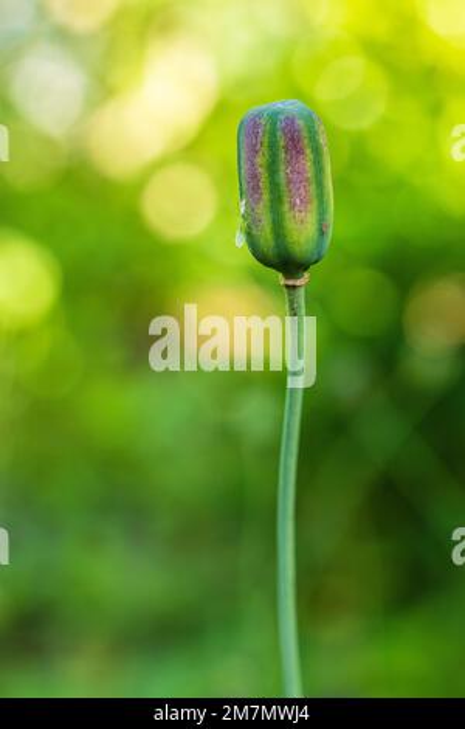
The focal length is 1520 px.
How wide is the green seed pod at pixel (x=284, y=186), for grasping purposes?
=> The green seed pod at pixel (x=284, y=186) has a width of 1.5 cm.
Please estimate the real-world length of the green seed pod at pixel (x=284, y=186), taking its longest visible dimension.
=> Along its longest axis, the green seed pod at pixel (x=284, y=186) measures 2.9 cm.
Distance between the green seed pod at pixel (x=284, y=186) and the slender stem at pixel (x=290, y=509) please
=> The real-world distance between the green seed pod at pixel (x=284, y=186) and the slender stem at pixel (x=290, y=509) is approximately 5.3 cm.
